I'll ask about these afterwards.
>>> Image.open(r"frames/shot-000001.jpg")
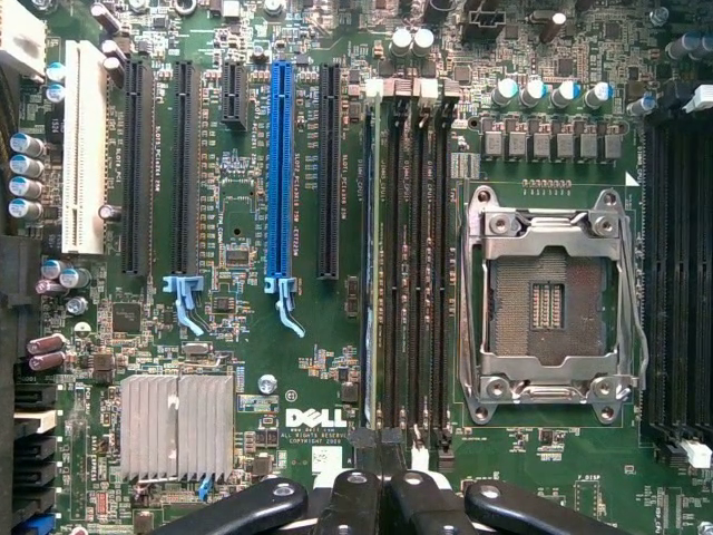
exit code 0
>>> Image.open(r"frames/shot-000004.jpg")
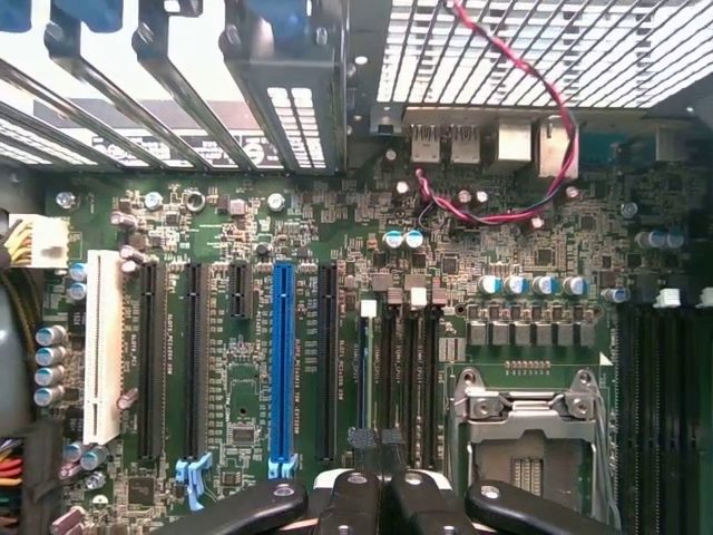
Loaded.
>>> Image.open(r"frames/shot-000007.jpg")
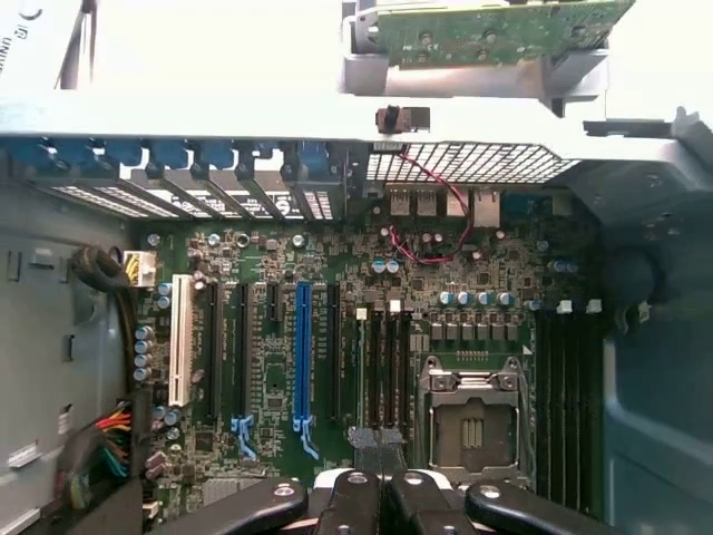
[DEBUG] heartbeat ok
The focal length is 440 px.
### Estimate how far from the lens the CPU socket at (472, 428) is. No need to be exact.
Roughly 12 in.

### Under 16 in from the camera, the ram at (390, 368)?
Yep.

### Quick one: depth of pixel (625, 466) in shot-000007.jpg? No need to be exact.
Roughly 11 in.

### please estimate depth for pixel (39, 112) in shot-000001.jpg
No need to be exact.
Roughly 7 in.

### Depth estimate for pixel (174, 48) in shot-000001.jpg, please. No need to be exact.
Roughly 7 in.

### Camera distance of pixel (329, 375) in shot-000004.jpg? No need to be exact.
Roughly 8 in.

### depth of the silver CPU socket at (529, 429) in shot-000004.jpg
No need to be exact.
Roughly 8 in.

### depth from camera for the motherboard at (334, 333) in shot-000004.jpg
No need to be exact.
Roughly 8 in.

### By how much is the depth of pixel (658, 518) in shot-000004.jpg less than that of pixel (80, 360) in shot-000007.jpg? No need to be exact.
2 in.

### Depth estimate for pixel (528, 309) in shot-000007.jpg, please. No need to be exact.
Roughly 12 in.

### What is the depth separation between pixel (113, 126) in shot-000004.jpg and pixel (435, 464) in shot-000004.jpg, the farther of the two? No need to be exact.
Roughly 2 in.

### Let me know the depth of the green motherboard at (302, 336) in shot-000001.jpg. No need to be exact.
Roughly 7 in.

